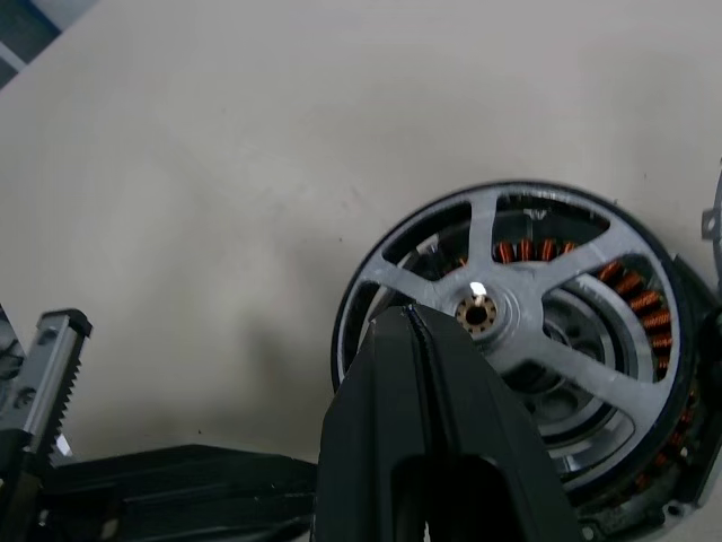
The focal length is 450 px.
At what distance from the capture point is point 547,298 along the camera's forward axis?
11.2 cm

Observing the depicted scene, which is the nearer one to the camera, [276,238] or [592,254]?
[592,254]

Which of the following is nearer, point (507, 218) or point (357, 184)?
point (507, 218)

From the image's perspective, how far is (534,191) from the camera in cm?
11.4

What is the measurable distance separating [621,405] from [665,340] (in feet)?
0.061

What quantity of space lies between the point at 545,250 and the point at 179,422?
0.486 feet

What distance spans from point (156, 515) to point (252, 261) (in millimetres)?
112

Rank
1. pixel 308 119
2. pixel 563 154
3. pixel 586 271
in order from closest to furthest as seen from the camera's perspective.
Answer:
pixel 586 271 → pixel 563 154 → pixel 308 119

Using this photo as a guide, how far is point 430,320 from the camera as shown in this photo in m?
0.083

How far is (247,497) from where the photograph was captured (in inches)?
4.06

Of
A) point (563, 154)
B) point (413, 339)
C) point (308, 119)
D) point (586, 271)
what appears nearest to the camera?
point (413, 339)

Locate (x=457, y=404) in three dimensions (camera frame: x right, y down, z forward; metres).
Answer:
(0.014, 0.019, 0.062)

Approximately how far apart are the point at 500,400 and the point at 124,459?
0.318 feet

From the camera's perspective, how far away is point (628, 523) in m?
0.100

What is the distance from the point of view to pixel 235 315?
188mm

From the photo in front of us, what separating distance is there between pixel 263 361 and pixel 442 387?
12.0 cm

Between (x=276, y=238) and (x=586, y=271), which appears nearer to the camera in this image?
(x=586, y=271)

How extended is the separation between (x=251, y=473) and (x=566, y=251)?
0.095 m

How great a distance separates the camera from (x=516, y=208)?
0.376ft

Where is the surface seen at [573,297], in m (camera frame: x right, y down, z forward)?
(0.055, 0.007, 0.112)

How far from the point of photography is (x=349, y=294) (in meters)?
0.120

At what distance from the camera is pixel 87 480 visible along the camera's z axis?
0.109 metres

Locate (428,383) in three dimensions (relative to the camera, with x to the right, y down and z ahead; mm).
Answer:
(11, 17, 67)
